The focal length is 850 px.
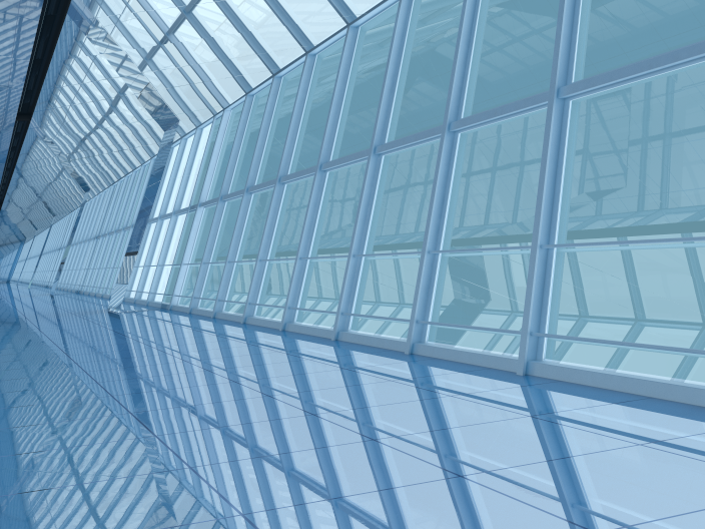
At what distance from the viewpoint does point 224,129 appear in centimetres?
2063

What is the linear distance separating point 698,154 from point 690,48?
144 feet

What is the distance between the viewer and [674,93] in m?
46.5

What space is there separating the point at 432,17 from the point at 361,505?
123 feet

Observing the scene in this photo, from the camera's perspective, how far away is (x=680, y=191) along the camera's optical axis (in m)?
46.1

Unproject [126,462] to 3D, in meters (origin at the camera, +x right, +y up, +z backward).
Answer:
(-1.19, -0.97, -5.04)

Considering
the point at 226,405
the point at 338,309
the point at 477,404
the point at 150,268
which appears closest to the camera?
the point at 477,404

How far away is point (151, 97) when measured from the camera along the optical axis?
630 inches

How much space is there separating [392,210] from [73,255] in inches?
560

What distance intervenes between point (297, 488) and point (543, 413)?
1.95 meters

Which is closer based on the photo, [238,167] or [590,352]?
[238,167]

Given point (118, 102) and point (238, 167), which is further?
point (238, 167)

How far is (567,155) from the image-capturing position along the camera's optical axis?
4217cm

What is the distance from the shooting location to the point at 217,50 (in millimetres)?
12806

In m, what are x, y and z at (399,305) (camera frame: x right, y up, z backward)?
(1.71, -1.35, -33.62)

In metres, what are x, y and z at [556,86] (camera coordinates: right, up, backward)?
(1.81, 1.51, -7.46)

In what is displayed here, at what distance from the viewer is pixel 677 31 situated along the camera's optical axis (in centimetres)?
4694

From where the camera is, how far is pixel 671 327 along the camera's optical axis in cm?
4513

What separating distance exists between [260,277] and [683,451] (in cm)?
1070

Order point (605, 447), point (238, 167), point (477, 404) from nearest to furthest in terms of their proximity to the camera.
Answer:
point (605, 447), point (477, 404), point (238, 167)

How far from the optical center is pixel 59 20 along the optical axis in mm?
9383

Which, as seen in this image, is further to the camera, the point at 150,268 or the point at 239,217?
the point at 150,268

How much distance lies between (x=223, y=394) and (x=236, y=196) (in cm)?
1071
